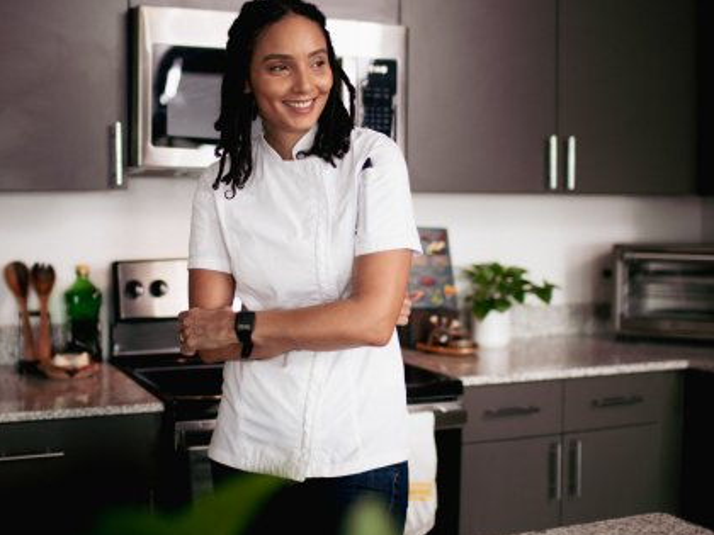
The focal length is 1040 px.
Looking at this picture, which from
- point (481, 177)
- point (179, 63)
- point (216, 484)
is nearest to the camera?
point (216, 484)

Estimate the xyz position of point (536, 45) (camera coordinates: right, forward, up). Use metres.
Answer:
(0.55, 3.22, 0.69)

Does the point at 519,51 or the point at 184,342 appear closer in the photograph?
the point at 184,342

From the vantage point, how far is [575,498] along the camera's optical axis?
3029 millimetres

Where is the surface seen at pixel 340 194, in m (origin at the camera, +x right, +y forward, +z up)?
(-0.03, 1.72, 0.12)

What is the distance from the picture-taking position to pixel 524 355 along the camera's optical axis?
10.5 feet

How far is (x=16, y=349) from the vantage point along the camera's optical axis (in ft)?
9.53

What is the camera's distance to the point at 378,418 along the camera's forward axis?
1706mm

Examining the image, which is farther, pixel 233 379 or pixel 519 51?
pixel 519 51

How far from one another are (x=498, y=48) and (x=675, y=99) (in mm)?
693

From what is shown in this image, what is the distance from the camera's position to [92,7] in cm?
262

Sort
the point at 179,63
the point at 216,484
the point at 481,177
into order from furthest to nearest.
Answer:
the point at 481,177
the point at 179,63
the point at 216,484

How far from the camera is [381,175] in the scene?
171 cm

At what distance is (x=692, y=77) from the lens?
3.48m

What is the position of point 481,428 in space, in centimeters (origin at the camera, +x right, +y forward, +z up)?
(34, 284, -44)

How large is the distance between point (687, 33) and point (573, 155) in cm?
62

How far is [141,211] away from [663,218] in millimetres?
1966

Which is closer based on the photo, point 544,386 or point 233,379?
point 233,379

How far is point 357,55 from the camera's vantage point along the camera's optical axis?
2.88 metres

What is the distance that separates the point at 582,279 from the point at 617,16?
0.95m

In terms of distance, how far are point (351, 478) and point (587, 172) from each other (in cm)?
190

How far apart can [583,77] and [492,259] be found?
0.69m

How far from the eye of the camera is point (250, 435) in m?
1.70
